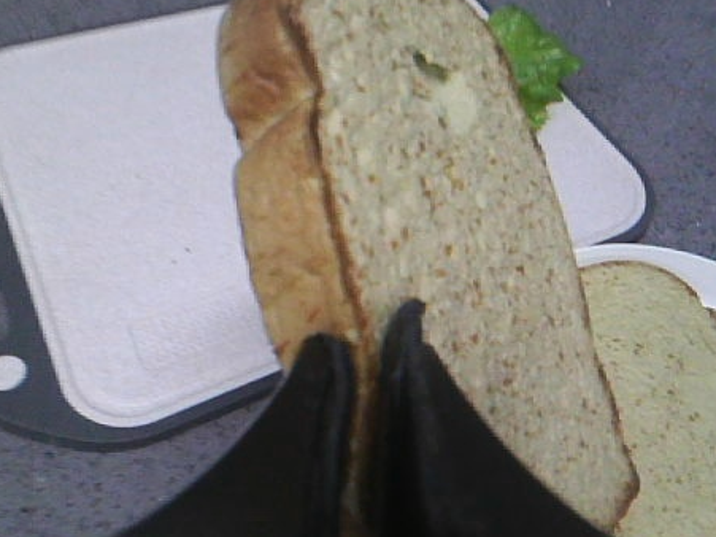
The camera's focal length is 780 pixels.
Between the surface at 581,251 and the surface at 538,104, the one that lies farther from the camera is the surface at 538,104.
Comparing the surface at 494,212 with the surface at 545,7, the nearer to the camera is the surface at 494,212.
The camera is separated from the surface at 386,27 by 141 millimetres.
